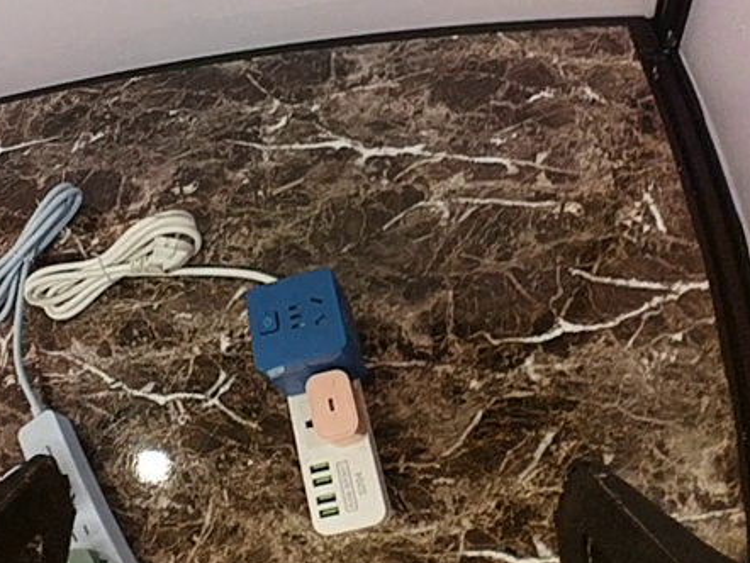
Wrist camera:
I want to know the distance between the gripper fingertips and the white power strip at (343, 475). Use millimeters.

288 millimeters

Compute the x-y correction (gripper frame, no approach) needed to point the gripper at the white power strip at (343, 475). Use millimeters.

right by 18 millimeters, then down by 224 millimeters

